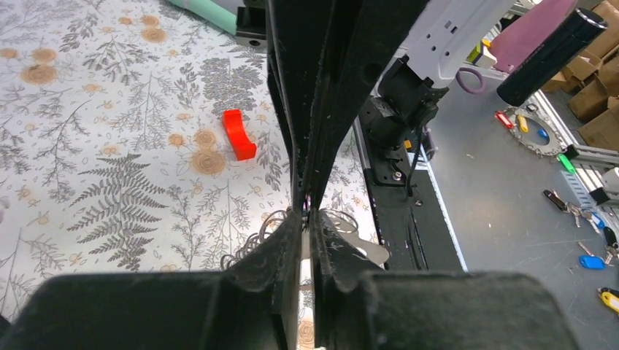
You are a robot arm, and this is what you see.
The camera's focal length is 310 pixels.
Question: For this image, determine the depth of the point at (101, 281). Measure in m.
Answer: 0.033

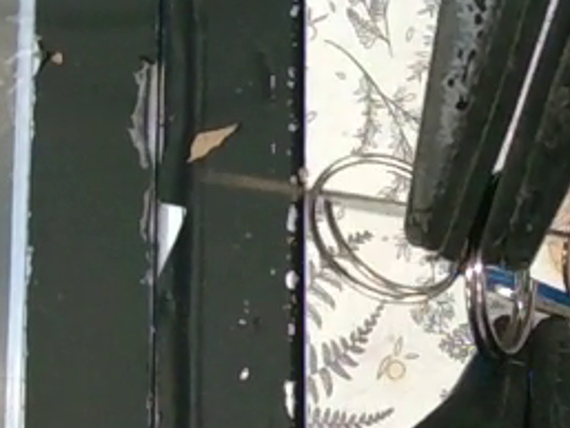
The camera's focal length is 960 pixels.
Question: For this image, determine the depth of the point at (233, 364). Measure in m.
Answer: 0.414

